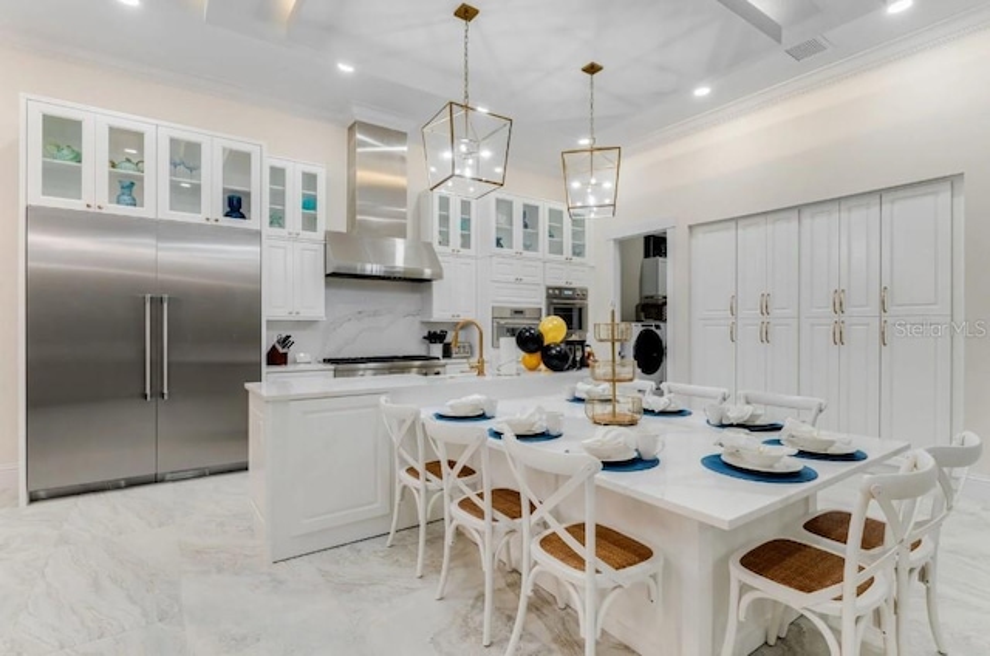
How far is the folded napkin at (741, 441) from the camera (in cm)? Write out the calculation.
Edge pixels: (716, 440), (761, 442)
True size ≈ 14.7 cm
Size in the image = √((761 - 716)² + (442 - 440)²) = 45 px
Focal length ≈ 500 px
Depth = focal length × true size / size in the image = 500 × 14.7 / 45 = 163.3 cm
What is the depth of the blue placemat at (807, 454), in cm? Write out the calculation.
Edge pixels: (763, 443), (867, 457)
True size ≈ 36.6 cm
Size in the image = √((867 - 763)² + (457 - 443)²) = 105 px
Depth = focal length × true size / size in the image = 500 × 36.6 / 105 = 174.3 cm
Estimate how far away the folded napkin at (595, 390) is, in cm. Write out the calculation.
Edge pixels: (574, 391), (611, 390)
True size ≈ 21.5 cm
Size in the image = √((611 - 574)² + (391 - 390)²) = 37 px
Depth = focal length × true size / size in the image = 500 × 21.5 / 37 = 290.5 cm
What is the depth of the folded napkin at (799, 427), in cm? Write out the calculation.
Edge pixels: (780, 433), (818, 431)
True size ≈ 14.2 cm
Size in the image = √((818 - 780)² + (433 - 431)²) = 38 px
Depth = focal length × true size / size in the image = 500 × 14.2 / 38 = 186.8 cm
